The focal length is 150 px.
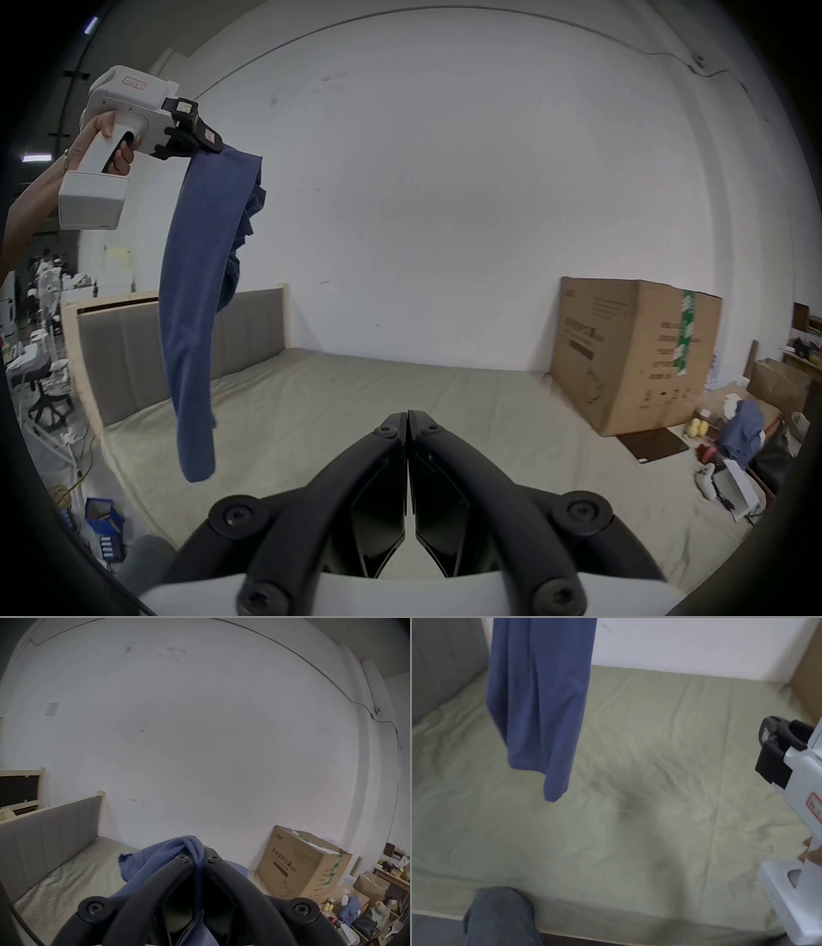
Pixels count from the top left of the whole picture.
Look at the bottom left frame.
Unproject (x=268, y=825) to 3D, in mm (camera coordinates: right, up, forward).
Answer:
(573, -390, 1200)

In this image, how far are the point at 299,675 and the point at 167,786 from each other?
6.175 feet

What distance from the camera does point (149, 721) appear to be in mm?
1029

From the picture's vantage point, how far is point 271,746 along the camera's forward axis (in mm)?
1158

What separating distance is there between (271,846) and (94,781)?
1.65 meters

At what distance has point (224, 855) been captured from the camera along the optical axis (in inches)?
45.67

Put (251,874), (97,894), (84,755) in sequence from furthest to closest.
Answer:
1. (251,874)
2. (84,755)
3. (97,894)

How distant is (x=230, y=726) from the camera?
1108mm

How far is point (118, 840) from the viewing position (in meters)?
1.03

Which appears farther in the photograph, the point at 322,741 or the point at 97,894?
the point at 322,741

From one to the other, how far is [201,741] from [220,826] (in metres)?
0.69

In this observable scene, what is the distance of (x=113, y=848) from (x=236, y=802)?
3.458 feet

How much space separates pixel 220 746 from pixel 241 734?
0.21 metres

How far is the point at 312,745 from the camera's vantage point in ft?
3.98

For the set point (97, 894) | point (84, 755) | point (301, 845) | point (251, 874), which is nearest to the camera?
point (97, 894)

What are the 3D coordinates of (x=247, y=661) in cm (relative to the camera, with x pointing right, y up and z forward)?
(43.7, 120.4, 109.5)

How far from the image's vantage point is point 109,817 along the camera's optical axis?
101.5cm

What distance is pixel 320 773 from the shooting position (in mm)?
1243

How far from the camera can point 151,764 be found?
1.05 meters

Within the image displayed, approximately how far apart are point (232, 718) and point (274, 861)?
1253mm

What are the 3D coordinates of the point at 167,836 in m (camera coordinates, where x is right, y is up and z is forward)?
(-0.303, -0.431, 1.090)

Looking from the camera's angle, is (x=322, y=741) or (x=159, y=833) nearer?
(x=159, y=833)

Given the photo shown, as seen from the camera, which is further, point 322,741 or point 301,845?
point 322,741
